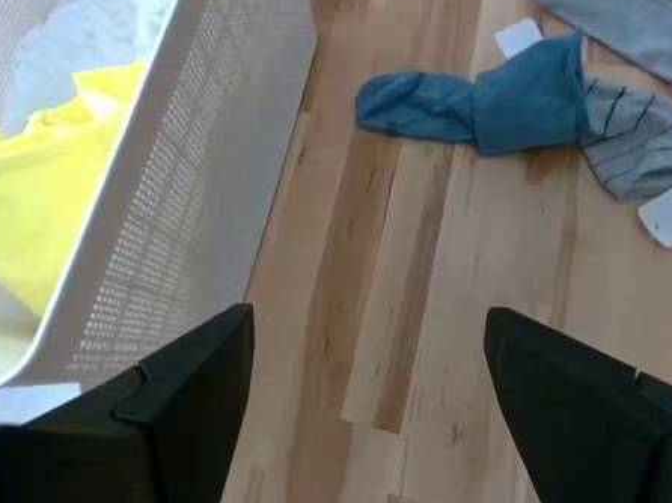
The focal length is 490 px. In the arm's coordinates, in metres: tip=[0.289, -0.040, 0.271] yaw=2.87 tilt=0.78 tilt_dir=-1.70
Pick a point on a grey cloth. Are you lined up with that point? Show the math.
Grey cloth: pixel (651, 148)
Going straight down, the gripper lands at: (394, 425)
Error right in the picture ≈ 0.198 m
Error up in the picture ≈ 0.183 m
Picture right, in the arm's axes = (cos(yaw), sin(yaw)) = (cos(2.87), sin(2.87)) = (-0.963, 0.268)
Picture up, in the arm's axes = (-sin(yaw), cos(yaw)) = (-0.268, -0.963)
Move = error right · picture right + error up · picture up = 0.198 · (-0.963, 0.268) + 0.183 · (-0.268, -0.963) = (-0.240, -0.123) m
Goal = tip + move = (0.289, -0.040) + (-0.240, -0.123) = (0.049, -0.163) m
Length of the move = √((-0.240)² + (-0.123)²) = 0.270 m
Lined up (within 0.02 m)? 0.270 ≥ 0.02, so no
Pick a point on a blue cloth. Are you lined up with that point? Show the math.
Blue cloth: pixel (514, 112)
Going straight down, the gripper lands at: (394, 425)
Error right in the picture ≈ 0.105 m
Error up in the picture ≈ 0.218 m
Picture right, in the arm's axes = (cos(yaw), sin(yaw)) = (cos(2.87), sin(2.87)) = (-0.963, 0.268)
Picture up, in the arm's axes = (-sin(yaw), cos(yaw)) = (-0.268, -0.963)
Move = error right · picture right + error up · picture up = 0.105 · (-0.963, 0.268) + 0.218 · (-0.268, -0.963) = (-0.160, -0.182) m
Goal = tip + move = (0.289, -0.040) + (-0.160, -0.182) = (0.129, -0.222) m
Length of the move = √((-0.160)² + (-0.182)²) = 0.242 m
Lined up (within 0.02 m)? 0.242 ≥ 0.02, so no
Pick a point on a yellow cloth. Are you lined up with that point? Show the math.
Yellow cloth: pixel (9, 187)
Going straight down, the gripper lands at: (394, 425)
Error right in the picture ≈ -0.206 m
Error up in the picture ≈ 0.118 m
Picture right, in the arm's axes = (cos(yaw), sin(yaw)) = (cos(2.87), sin(2.87)) = (-0.963, 0.268)
Picture up, in the arm's axes = (-sin(yaw), cos(yaw)) = (-0.268, -0.963)
Move = error right · picture right + error up · picture up = -0.206 · (-0.963, 0.268) + 0.118 · (-0.268, -0.963) = (0.167, -0.169) m
Goal = tip + move = (0.289, -0.040) + (0.167, -0.169) = (0.456, -0.209) m
Length of the move = √(0.167² + (-0.169)²) = 0.238 m
Lined up (within 0.02 m)? 0.238 ≥ 0.02, so no
